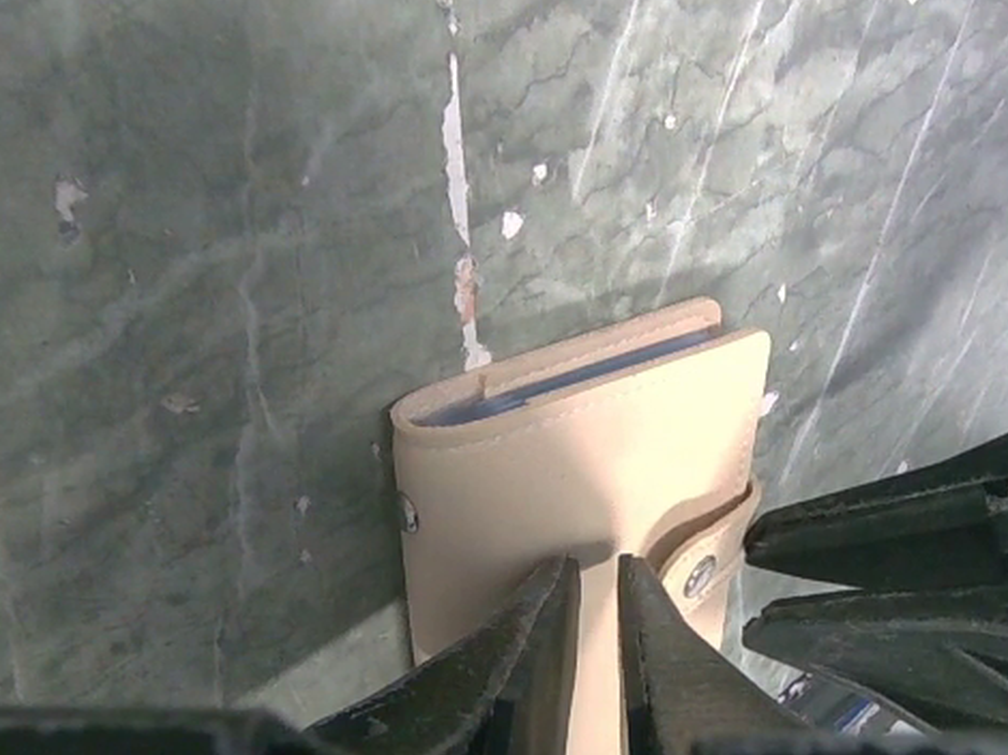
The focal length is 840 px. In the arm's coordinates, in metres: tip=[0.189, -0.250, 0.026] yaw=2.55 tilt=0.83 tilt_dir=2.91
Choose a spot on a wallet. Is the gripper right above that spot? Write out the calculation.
Wallet: at (593, 447)
Spot straight below the gripper: (602, 558)
Gap right in the image ≈ 0.000 m
Gap up in the image ≈ 0.024 m
Image right, in the arm's axes = (cos(yaw), sin(yaw)) = (cos(2.55), sin(2.55)) = (-0.830, 0.558)
Image up, in the arm's axes = (-sin(yaw), cos(yaw)) = (-0.558, -0.830)
Move = gap right × image right + gap up × image up = 0.000 × (-0.830, 0.558) + 0.024 × (-0.558, -0.830) = (-0.013, -0.020) m
New position = tip + move = (0.189, -0.250) + (-0.013, -0.020) = (0.176, -0.270) m
Length of the move = √((-0.013)² + (-0.020)²) = 0.024 m
Lined up (within 0.02 m)? 0.024 ≥ 0.02, so no
